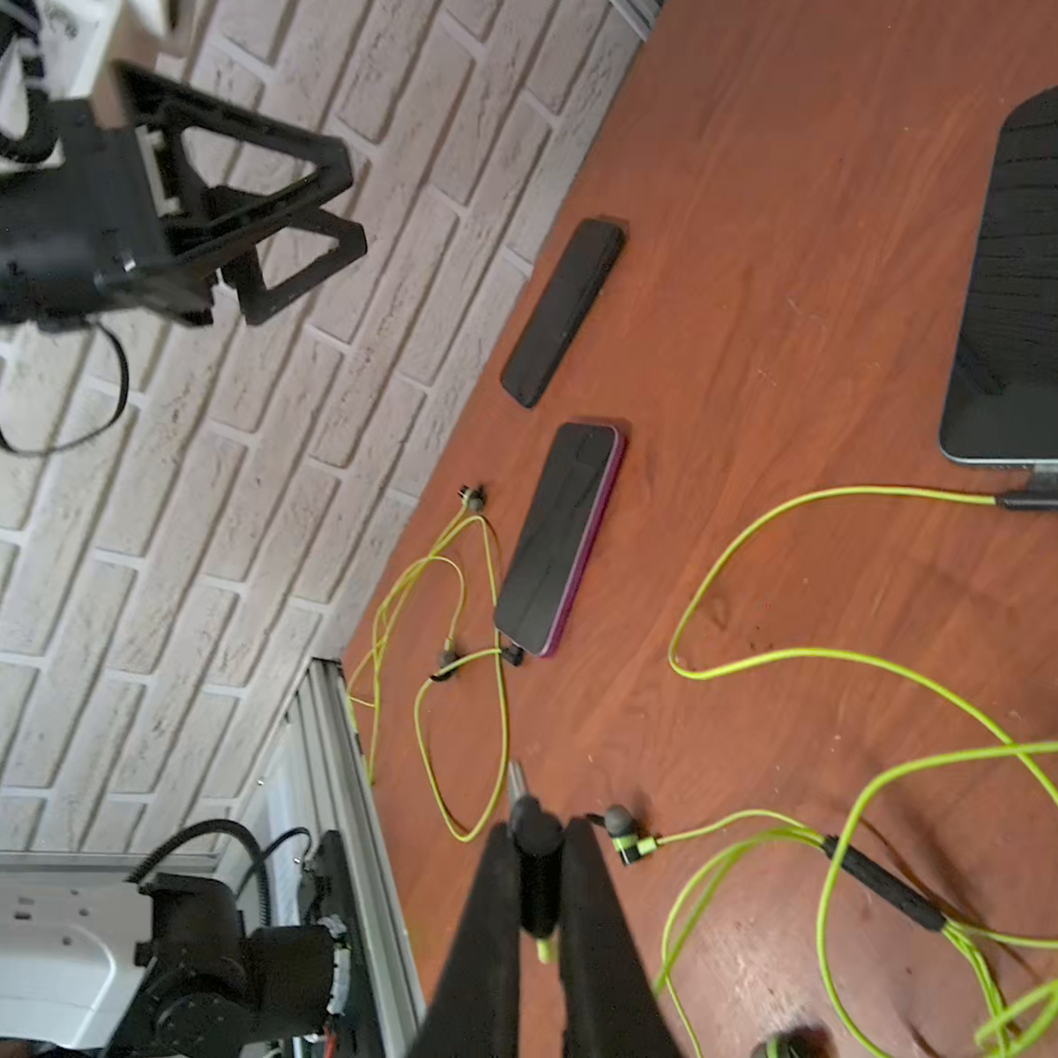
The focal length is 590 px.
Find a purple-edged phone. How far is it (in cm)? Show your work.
Pixel: (565, 540)
Opposite edges: (518, 648), (597, 423)
Span in pixels = sqrt((597 - 518)^2 + (648 - 423)^2) = 238 px
Actual span: about 14.6 cm
Distance from the camera = focal length * actual span / span in pixels = 590 * 14.6 / 238 = 36.2 cm
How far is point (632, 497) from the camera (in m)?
0.354
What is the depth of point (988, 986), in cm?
17.3
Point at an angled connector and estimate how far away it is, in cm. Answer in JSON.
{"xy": [1037, 495], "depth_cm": 19.5}
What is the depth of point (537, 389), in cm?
46.4
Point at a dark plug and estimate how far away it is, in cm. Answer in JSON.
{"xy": [525, 812], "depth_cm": 8.8}
